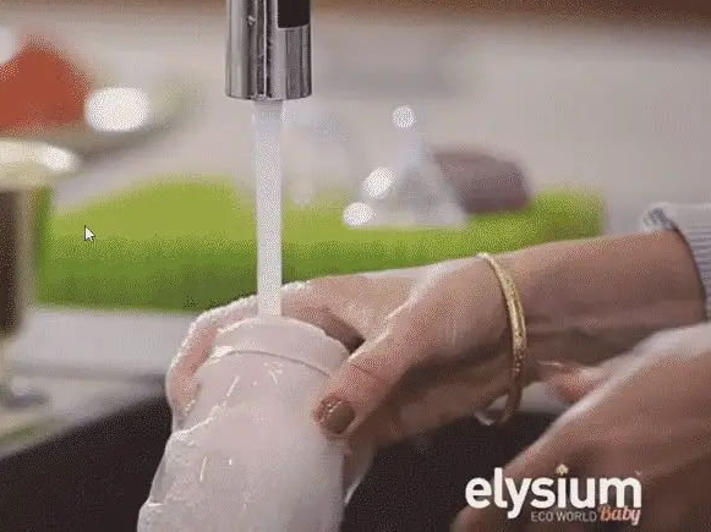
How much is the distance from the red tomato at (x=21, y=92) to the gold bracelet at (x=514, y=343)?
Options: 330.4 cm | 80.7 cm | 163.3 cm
80.7 cm

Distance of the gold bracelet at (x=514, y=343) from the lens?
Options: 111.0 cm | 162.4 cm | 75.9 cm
111.0 cm

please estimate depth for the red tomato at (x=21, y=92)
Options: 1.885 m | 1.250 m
1.885 m

